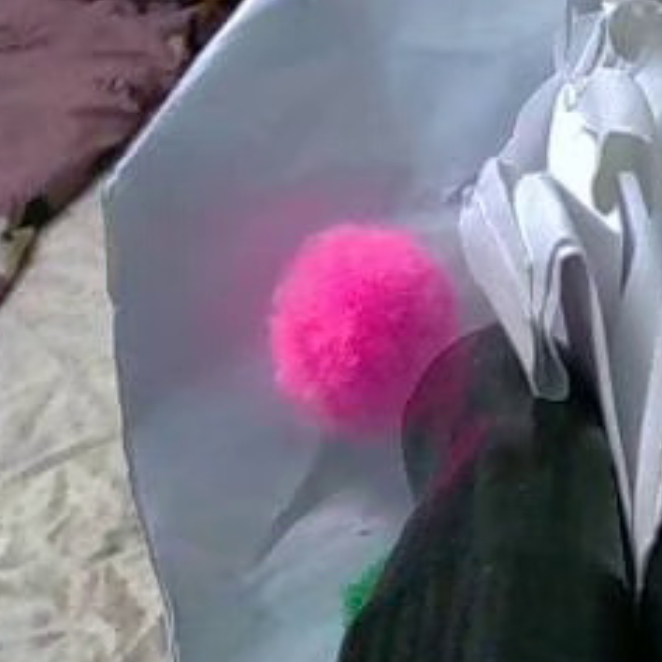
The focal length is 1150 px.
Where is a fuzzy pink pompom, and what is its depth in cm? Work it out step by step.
Position in the image: (363, 323)
Opposite edges: (301, 407), (413, 236)
Span in pixels = √((413 − 301)² + (407 − 236)²) = 204 px
Physical span ≈ 2.0 cm
Distance from the camera = focal length × physical span ÷ span in pixels = 1150 × 2.0 ÷ 204 = 11.3 cm
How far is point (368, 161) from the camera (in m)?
0.120
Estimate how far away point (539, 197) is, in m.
0.097
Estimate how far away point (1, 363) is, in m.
0.816
